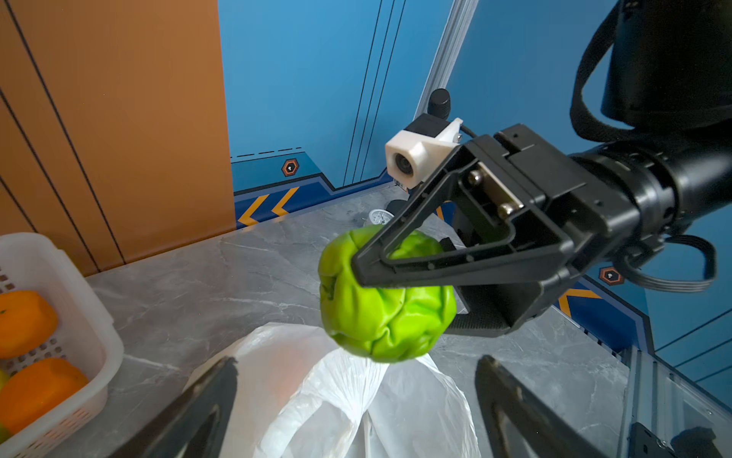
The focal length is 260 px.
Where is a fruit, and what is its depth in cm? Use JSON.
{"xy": [387, 325], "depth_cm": 11.5}
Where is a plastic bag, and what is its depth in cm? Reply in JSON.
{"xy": [309, 388], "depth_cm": 21.2}
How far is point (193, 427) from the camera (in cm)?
6.8
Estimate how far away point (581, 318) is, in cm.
66.3
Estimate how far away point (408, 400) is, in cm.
34.5
